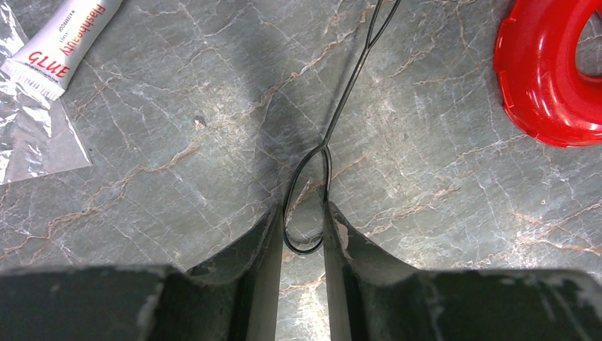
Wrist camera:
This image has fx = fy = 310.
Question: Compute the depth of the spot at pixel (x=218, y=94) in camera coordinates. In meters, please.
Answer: about 0.130 m

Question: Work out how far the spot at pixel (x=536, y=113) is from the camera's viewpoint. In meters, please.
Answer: about 0.131 m

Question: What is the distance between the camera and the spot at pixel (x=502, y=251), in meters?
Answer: about 0.168 m

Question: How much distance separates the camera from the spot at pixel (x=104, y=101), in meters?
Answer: about 0.129 m

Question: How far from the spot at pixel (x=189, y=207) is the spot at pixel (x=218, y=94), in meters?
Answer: about 0.057 m

